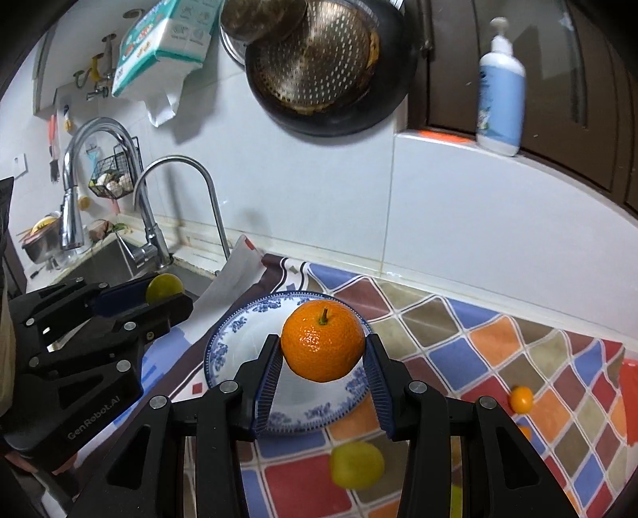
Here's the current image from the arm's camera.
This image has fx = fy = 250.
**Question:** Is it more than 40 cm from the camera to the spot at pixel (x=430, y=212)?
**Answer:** no

